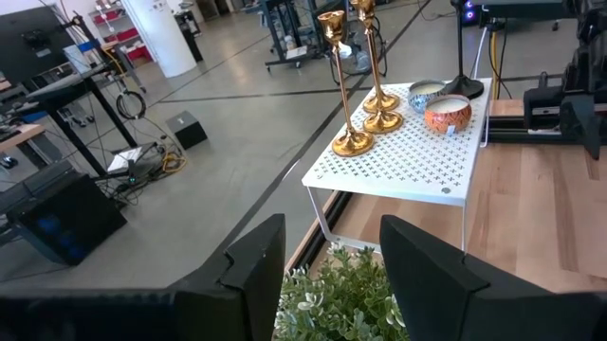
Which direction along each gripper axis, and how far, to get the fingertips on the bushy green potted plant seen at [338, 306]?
right 1.6 centimetres, down 13.7 centimetres, forward 10.6 centimetres

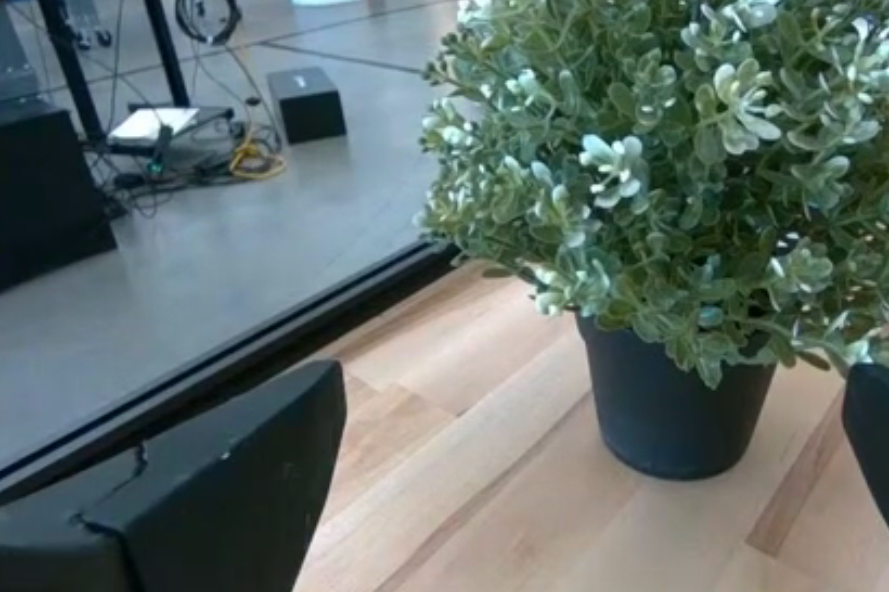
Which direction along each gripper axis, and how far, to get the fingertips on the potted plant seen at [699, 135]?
right 3.2 centimetres, up 2.6 centimetres, forward 8.5 centimetres

